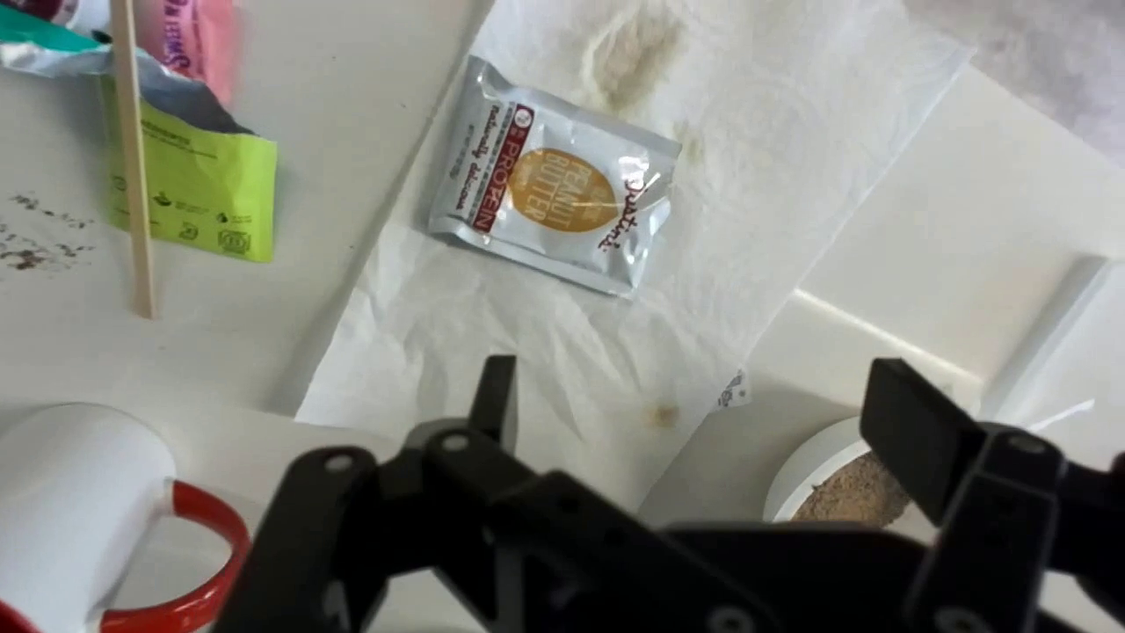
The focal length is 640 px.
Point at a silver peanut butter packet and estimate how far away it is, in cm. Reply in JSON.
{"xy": [562, 185], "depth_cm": 26.6}
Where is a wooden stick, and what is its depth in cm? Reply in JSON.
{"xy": [132, 176], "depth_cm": 23.3}
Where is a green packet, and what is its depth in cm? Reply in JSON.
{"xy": [194, 194], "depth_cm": 24.0}
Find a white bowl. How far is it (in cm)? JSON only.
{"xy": [790, 489], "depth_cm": 29.4}
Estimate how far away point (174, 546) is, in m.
0.29
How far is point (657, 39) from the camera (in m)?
0.26
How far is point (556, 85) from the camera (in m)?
0.26
